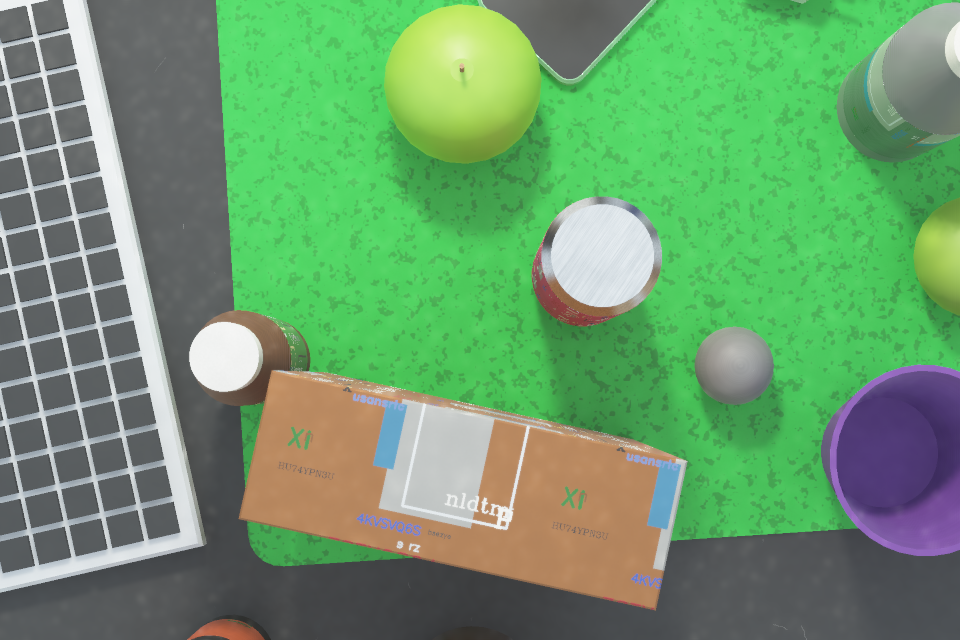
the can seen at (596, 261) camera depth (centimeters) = 67.5
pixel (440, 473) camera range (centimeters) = 59.4
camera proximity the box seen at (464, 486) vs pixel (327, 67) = box seen at (464, 486)
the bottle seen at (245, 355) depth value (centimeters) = 66.7
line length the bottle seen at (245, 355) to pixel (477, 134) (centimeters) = 16.7
